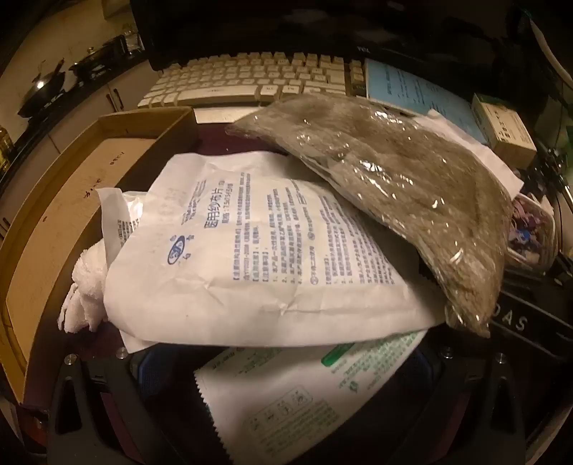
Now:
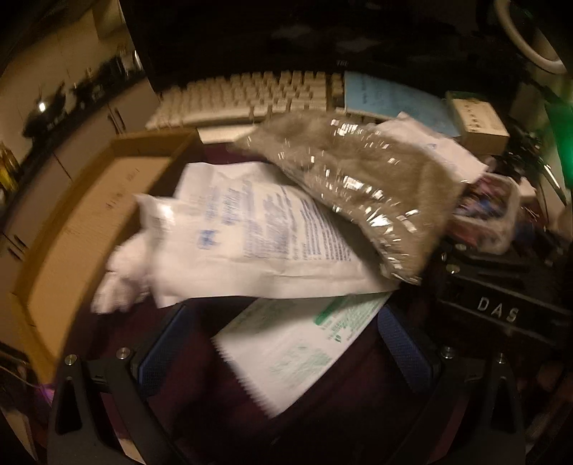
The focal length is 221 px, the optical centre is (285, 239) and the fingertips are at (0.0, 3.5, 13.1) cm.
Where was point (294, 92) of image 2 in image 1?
[309, 75]
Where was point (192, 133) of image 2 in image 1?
[186, 112]
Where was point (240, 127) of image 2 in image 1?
[243, 108]
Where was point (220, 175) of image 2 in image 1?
[211, 167]
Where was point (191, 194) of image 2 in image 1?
[170, 188]
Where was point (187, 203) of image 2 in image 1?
[162, 199]
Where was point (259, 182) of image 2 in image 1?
[262, 176]
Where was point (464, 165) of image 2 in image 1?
[502, 178]
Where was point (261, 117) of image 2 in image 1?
[269, 98]
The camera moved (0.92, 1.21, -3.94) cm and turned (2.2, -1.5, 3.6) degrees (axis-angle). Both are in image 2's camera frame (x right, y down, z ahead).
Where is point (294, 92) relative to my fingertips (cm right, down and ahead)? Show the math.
In image 1: (309, 75)
Lens distortion: too large to triangulate
Estimated depth ~ 25.5 cm
Right of the camera ~ 1.3 cm
Down from the camera ~ -20.2 cm
Offset = (right, down, depth) - fingertips = (1.3, -20.2, 25.5) - (0.0, 3.5, 13.1) = (1.3, -23.7, 12.4) cm
Between the fingers? no
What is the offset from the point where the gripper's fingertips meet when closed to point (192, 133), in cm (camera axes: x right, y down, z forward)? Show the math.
In image 1: (186, 112)
Lens distortion: too large to triangulate
Estimated depth ~ 20.3 cm
Right of the camera ~ -10.1 cm
Down from the camera ~ -11.5 cm
Offset = (right, down, depth) - fingertips = (-10.1, -11.5, 20.3) - (0.0, 3.5, 13.1) = (-10.1, -15.0, 7.2) cm
Between the fingers? no
